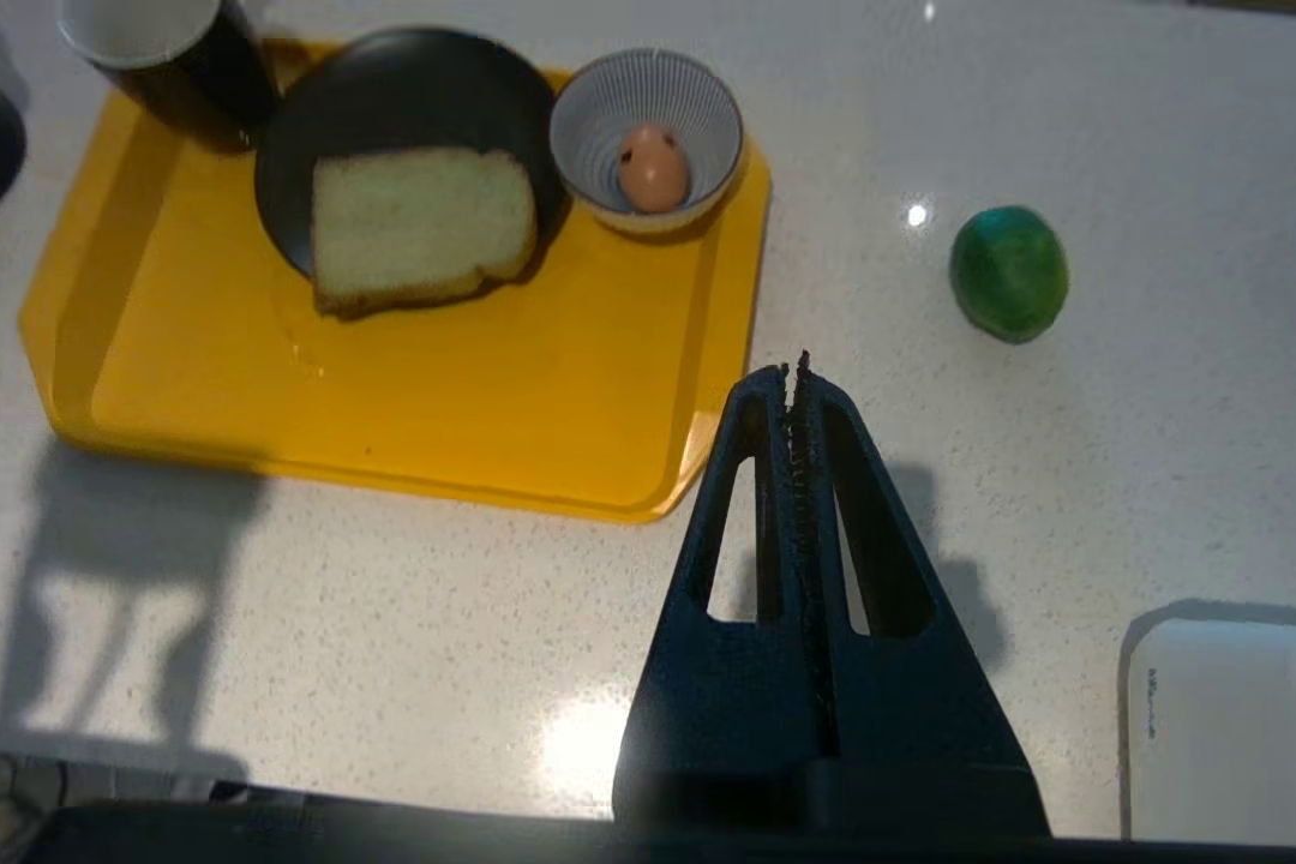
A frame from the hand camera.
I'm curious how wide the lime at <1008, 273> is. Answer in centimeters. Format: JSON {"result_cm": 6.7}
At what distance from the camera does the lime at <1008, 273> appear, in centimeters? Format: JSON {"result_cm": 44.3}
